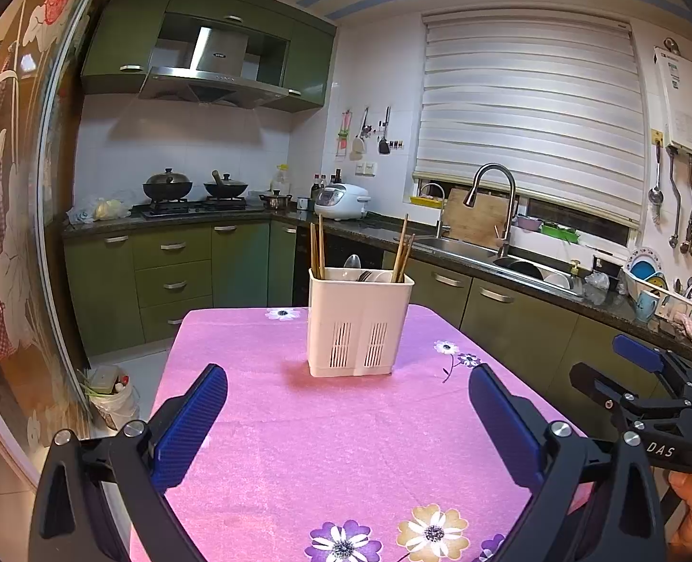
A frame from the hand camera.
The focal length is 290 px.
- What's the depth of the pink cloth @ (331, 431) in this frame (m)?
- 0.326 m
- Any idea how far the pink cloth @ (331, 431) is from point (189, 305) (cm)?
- 150.8 cm
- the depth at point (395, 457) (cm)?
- 29.3 cm
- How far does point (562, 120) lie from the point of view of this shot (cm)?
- 104.5 cm
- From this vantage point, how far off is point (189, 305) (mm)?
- 1540 mm
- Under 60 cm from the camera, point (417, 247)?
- no
